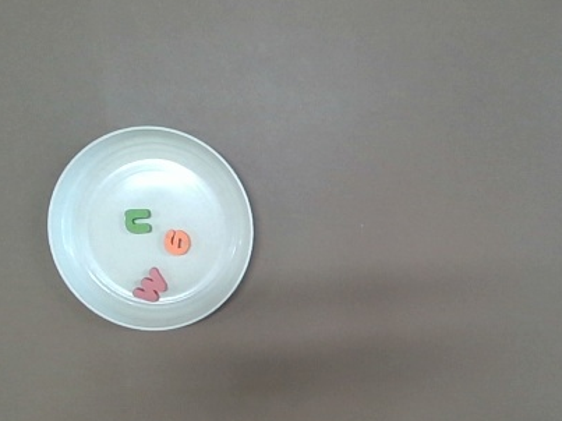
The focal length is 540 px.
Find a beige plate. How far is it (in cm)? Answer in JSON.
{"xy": [110, 272], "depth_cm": 54.4}
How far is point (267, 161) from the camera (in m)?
0.536
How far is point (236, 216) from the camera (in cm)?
53.0
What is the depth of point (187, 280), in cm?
54.6
